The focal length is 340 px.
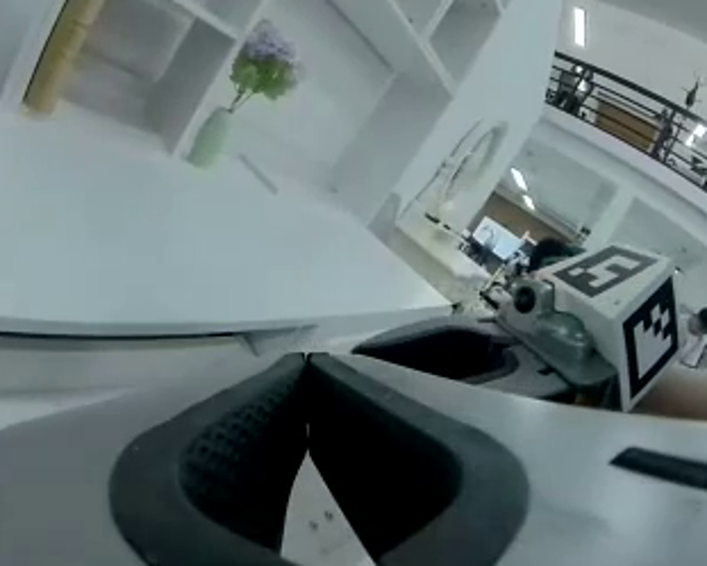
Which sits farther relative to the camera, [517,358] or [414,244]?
[414,244]

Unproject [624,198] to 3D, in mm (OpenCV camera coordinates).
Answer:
(3289, -817, 3594)

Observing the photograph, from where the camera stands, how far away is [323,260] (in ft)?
2.10

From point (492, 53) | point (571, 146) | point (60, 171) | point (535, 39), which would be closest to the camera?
point (60, 171)

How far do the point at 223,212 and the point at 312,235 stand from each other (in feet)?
0.75

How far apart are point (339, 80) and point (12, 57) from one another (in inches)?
34.65

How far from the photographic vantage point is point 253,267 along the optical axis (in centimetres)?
44.9

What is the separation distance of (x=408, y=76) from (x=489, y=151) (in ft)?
4.00

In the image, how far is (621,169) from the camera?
366.1 centimetres

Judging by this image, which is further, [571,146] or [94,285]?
[571,146]

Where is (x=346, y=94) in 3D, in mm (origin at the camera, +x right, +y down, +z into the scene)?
(-10, -610, 1003)

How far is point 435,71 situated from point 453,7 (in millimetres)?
354

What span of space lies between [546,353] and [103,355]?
410 millimetres

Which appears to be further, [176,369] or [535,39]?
[535,39]

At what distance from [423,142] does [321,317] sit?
2.689 feet

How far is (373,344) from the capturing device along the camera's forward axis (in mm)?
233

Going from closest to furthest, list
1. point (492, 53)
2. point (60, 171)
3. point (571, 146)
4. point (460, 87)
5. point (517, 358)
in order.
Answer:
point (517, 358)
point (60, 171)
point (460, 87)
point (492, 53)
point (571, 146)

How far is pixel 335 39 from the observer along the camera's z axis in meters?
0.82

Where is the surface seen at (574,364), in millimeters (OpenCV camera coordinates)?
(122, 50, 185)

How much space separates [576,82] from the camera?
4010 millimetres

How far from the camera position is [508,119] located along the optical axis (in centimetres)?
202.1

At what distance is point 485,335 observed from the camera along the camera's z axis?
23.6 centimetres

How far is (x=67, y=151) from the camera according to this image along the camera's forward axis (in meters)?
0.33
